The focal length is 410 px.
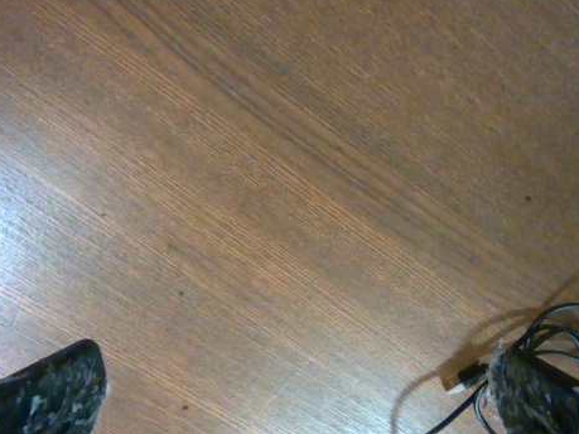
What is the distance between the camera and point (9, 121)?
249mm

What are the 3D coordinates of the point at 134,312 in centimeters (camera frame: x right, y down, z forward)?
(-9.9, 6.1, 26.7)

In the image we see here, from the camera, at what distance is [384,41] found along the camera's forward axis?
24.1 cm

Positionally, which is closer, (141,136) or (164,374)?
(141,136)

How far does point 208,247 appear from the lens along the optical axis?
0.261 meters

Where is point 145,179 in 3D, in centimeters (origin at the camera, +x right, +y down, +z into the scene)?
(-8.7, -2.3, 25.4)

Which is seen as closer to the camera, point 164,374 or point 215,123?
point 215,123

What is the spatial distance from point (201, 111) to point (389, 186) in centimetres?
12.3

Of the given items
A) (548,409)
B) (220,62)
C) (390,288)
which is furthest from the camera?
(390,288)

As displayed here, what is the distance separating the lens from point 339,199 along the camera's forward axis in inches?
10.08

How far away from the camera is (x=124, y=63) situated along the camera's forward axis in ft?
0.800

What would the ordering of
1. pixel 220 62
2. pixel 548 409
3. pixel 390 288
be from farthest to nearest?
1. pixel 390 288
2. pixel 220 62
3. pixel 548 409

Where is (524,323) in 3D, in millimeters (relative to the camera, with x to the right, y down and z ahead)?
(159, 72, 268)

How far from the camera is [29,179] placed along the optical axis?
254mm

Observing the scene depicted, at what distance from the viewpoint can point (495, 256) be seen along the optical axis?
261mm

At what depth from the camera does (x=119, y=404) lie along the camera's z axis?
27.6cm

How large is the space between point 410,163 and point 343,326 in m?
0.114

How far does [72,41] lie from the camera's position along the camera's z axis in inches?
9.53

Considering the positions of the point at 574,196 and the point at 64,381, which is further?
the point at 574,196

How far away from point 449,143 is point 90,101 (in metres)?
0.218

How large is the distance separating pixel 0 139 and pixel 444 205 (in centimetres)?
27.3

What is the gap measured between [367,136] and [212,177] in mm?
98
